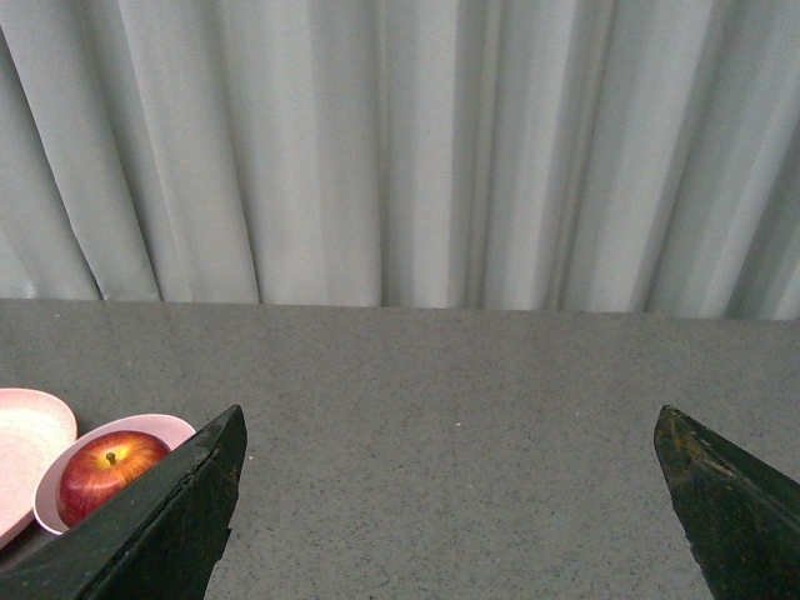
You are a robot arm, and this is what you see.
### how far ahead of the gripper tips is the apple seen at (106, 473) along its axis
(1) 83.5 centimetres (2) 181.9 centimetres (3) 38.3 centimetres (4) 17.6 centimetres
4

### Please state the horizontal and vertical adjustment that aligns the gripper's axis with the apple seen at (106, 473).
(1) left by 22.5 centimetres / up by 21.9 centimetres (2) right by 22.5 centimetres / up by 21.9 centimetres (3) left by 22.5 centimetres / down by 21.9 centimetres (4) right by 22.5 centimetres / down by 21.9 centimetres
3

